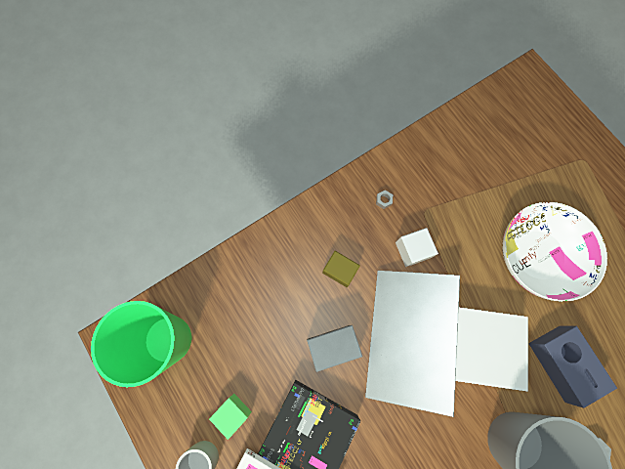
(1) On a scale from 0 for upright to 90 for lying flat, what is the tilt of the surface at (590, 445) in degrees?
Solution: 9 degrees
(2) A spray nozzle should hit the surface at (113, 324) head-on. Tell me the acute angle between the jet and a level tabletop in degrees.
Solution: 8 degrees
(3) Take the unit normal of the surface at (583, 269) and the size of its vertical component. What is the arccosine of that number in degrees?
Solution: 41 degrees
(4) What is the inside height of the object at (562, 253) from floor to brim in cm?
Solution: 3 cm
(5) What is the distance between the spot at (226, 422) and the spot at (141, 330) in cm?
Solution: 14 cm
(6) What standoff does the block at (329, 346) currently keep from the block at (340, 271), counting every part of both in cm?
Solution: 4 cm
